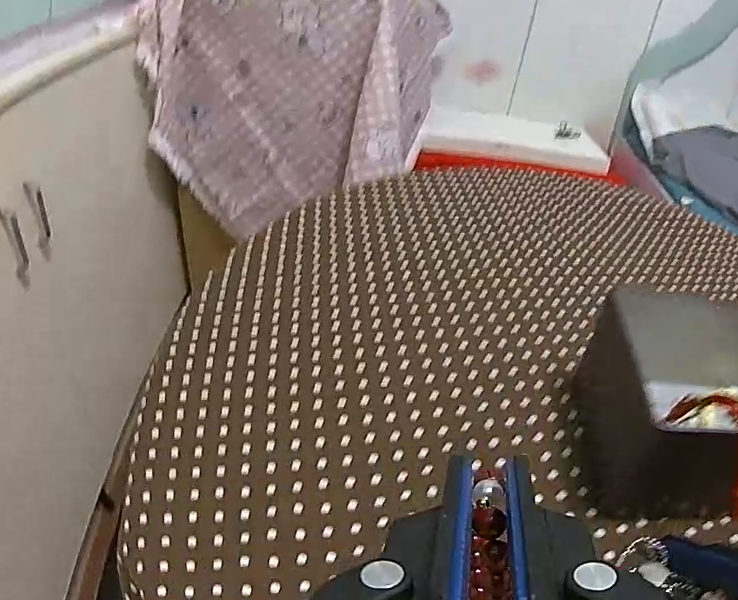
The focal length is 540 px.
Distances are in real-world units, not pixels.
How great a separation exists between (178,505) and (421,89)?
4.327 feet

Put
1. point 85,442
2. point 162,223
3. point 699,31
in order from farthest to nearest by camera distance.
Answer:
point 699,31 → point 162,223 → point 85,442

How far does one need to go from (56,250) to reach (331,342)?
63.0 centimetres

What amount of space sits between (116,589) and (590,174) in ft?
5.028

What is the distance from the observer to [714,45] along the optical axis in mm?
1333

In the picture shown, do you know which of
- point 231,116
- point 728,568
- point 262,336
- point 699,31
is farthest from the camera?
point 699,31

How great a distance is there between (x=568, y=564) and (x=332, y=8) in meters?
0.965

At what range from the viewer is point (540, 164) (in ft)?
4.653

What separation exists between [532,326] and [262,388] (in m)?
0.161

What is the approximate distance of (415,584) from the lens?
0.074 metres

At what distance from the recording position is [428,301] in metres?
0.328

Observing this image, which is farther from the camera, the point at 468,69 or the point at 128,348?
the point at 468,69

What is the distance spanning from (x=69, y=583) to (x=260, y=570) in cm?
79.7

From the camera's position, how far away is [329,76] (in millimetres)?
922

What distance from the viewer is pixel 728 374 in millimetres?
259

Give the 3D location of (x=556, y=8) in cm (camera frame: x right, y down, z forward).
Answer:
(52.1, -90.8, 140.3)

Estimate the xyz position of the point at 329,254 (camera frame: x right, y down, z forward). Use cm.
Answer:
(-2.7, -3.1, 36.3)

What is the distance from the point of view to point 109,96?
0.794 meters

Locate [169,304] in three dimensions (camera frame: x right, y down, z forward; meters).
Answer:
(-0.464, 0.004, 1.183)

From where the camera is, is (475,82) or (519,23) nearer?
(519,23)

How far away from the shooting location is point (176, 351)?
284 millimetres

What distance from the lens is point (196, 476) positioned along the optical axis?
8.84 inches
